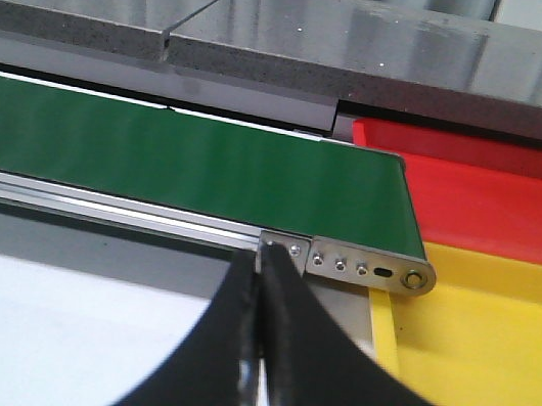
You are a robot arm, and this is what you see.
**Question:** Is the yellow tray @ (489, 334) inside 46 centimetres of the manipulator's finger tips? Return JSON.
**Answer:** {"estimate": true}

